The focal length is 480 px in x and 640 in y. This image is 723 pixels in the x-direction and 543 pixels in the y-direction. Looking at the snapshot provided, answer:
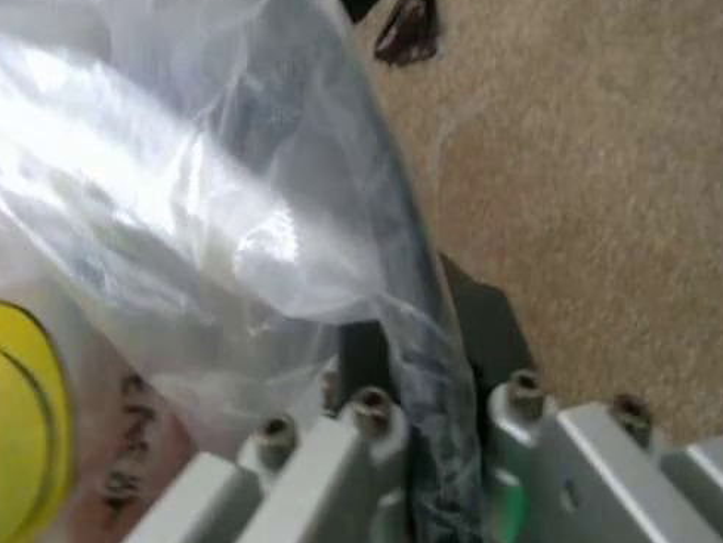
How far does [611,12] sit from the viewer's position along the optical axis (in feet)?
1.093

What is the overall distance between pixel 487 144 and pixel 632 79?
100 millimetres

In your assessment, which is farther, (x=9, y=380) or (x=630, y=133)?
(x=630, y=133)

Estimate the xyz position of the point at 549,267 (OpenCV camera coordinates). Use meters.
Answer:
(0.128, -0.002, 0.325)

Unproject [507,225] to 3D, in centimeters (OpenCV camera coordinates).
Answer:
(10.6, -2.5, 34.7)

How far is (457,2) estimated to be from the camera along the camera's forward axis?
0.405m

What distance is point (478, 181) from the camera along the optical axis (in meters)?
0.366

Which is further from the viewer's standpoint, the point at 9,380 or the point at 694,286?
the point at 694,286

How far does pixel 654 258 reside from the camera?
292 mm

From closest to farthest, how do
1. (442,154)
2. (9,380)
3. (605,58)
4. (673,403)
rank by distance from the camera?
(9,380) < (673,403) < (605,58) < (442,154)

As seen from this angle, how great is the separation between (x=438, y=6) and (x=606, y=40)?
143 mm

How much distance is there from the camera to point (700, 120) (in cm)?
29.2

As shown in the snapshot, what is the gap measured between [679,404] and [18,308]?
1.053 feet

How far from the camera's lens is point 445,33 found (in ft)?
1.334

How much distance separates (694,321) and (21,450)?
1.082ft

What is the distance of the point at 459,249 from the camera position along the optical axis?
14.37 inches

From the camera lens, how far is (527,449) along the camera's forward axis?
0.085m

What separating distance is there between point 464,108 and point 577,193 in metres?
0.105

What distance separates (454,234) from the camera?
1.213 feet

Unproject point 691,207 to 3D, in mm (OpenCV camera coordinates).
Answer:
(198, -29, 286)

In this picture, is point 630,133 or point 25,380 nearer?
point 25,380

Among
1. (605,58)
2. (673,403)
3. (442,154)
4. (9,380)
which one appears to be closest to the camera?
(9,380)

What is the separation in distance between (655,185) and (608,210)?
0.094ft
